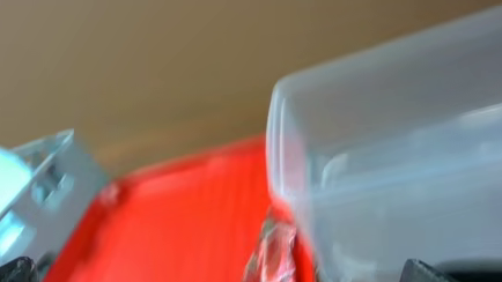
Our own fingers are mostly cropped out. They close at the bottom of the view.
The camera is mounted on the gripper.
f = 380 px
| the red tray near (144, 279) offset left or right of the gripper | 7.5 centimeters to the left. |
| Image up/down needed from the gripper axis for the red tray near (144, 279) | Down. |
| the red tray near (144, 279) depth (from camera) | 36.8 centimeters. |
